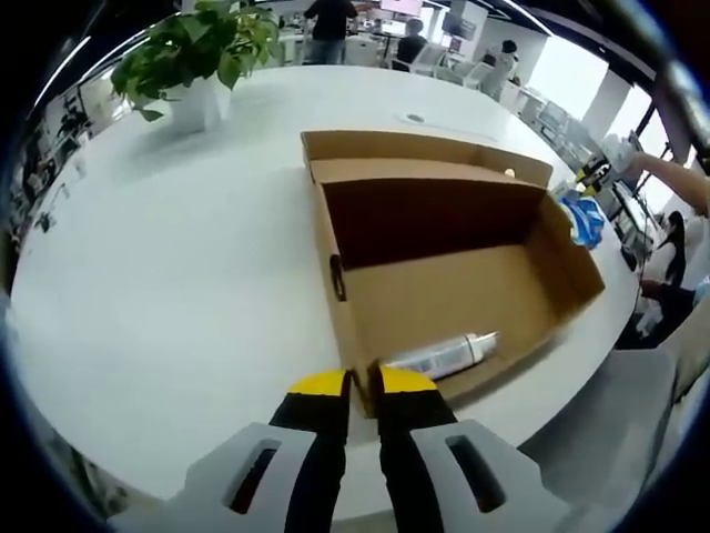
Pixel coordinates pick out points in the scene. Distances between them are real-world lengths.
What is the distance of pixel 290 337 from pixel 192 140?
0.444 m

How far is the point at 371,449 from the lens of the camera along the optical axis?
0.146m

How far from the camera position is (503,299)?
23.3 centimetres

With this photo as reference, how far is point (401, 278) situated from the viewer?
22.9 cm

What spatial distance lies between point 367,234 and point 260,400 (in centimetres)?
17.4

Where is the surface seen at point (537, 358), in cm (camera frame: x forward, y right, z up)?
(20.2, 20.3, -11.0)

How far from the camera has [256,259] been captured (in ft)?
0.721

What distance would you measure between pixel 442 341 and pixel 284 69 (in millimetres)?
1008

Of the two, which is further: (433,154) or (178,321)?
(433,154)

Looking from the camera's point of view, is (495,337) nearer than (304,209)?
Yes

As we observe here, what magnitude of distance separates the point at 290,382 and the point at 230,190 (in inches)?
9.72

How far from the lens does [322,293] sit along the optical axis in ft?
0.695

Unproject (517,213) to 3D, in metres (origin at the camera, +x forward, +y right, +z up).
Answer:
(0.253, 0.200, 0.066)

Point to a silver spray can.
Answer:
[444,355]

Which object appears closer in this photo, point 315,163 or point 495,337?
point 495,337

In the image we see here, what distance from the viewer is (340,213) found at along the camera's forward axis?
18.2 cm

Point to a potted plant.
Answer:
(200, 56)

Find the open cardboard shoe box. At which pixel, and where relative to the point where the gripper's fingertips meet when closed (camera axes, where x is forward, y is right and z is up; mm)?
(444,267), offset (120, 90, 47)

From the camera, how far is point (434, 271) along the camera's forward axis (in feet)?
0.784

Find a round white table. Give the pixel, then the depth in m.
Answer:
(166, 255), 0.203 m

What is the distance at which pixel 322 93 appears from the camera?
47.7 cm
